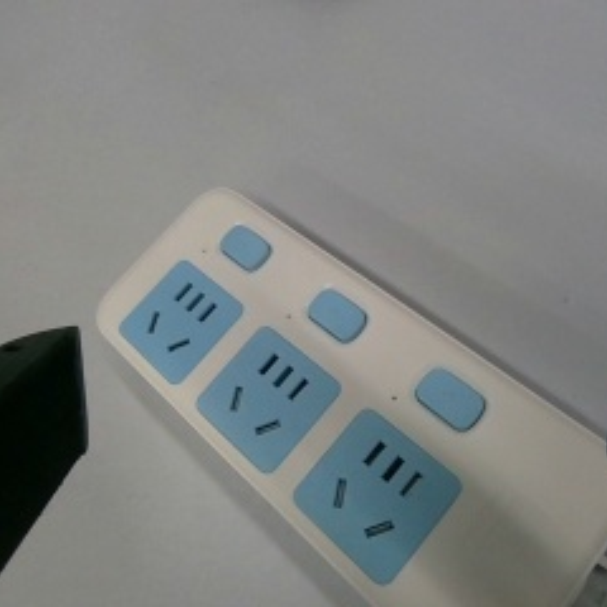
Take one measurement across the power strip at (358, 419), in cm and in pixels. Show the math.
True span ≈ 6.9 cm
Edge pixels: (289, 522), (427, 319)
Span in pixels = sqrt((427 - 289)^2 + (522 - 319)^2) = 245 px
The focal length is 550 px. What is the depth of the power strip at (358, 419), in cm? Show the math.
Depth = focal length * true span / span in pixels = 550 * 6.9 / 245 = 15.5 cm
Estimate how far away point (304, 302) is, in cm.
17.4
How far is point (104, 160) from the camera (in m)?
0.27
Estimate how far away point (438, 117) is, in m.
0.22
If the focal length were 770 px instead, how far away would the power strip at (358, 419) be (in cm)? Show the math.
Depth = focal length * true span / span in pixels = 770 * 6.9 / 245 = 21.7 cm
